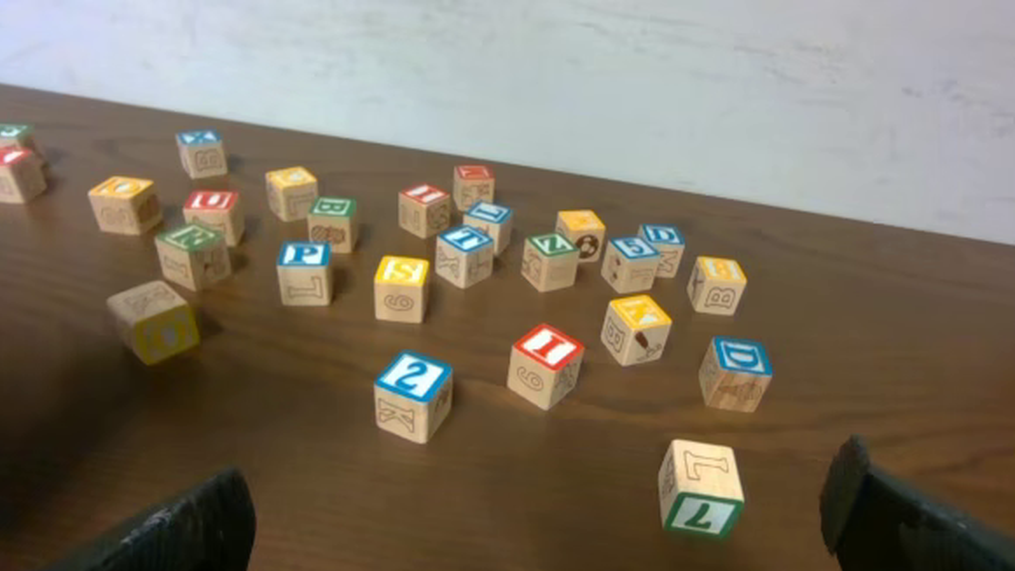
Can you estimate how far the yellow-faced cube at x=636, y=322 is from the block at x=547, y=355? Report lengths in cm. 6.7 cm
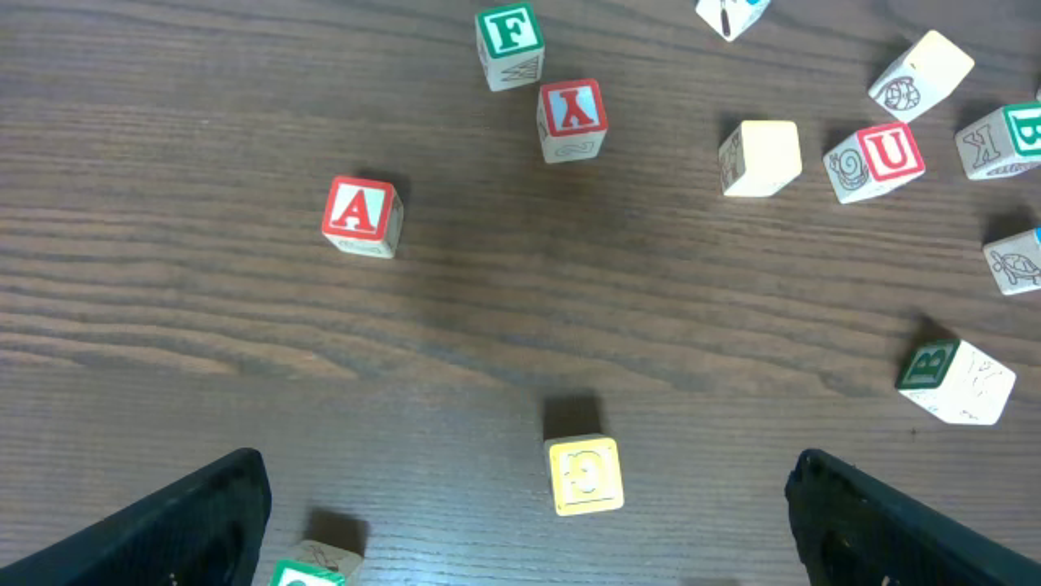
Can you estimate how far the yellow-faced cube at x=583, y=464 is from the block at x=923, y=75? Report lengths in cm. 27.4 cm
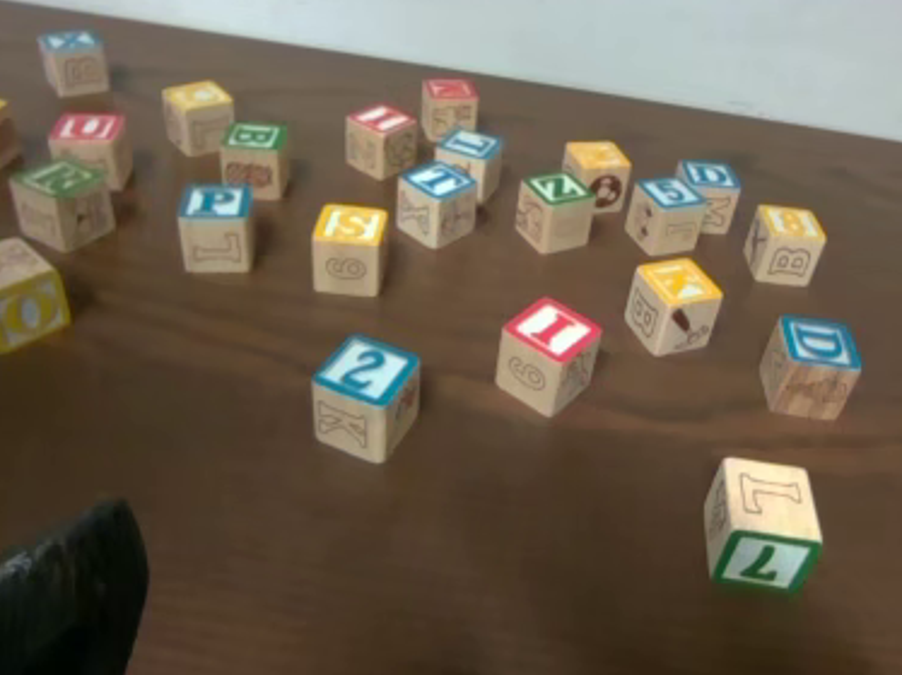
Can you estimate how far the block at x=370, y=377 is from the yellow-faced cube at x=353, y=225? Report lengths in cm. 9.9 cm
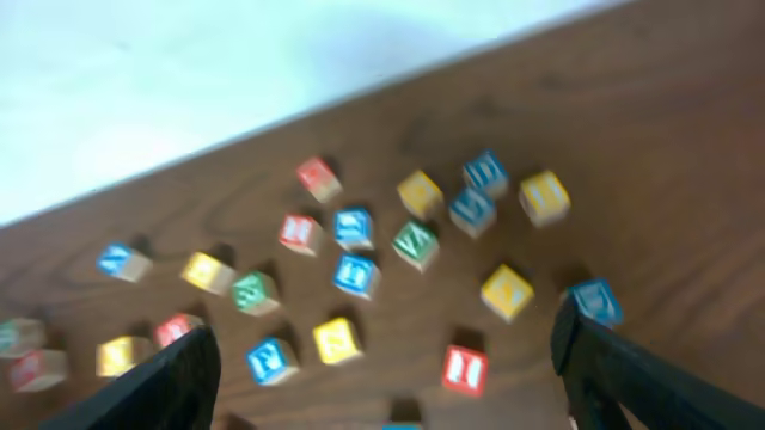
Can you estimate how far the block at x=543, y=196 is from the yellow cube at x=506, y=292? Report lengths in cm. 9.3 cm
